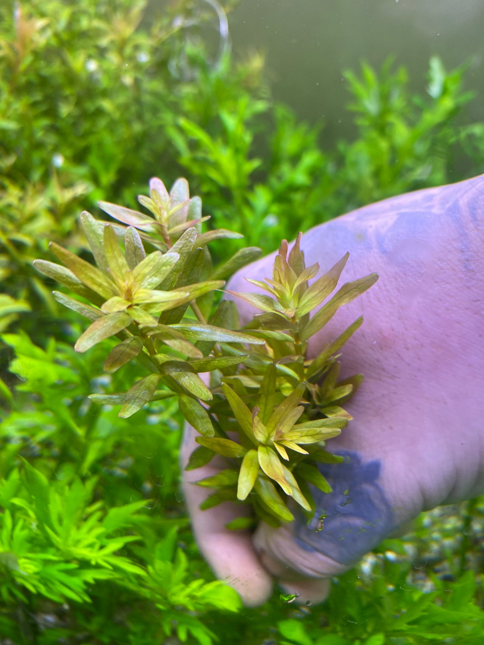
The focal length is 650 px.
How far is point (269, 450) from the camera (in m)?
0.21
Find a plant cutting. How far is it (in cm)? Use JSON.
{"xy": [210, 338], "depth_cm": 19.8}
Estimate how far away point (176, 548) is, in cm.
24.7
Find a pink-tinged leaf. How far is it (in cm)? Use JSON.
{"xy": [102, 330], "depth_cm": 18.5}
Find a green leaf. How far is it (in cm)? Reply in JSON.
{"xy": [214, 333], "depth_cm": 19.8}
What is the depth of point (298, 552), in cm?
23.0
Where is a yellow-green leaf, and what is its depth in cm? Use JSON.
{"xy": [337, 302], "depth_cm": 20.5}
